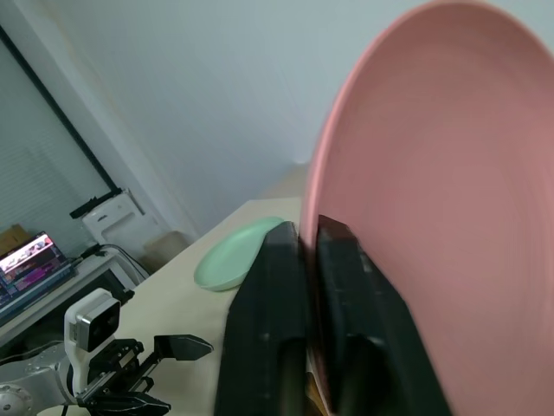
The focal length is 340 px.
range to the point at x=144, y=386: 13.8 inches.
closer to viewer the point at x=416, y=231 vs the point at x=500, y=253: The point at x=416, y=231.
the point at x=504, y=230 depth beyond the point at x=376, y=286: 3.6 inches.
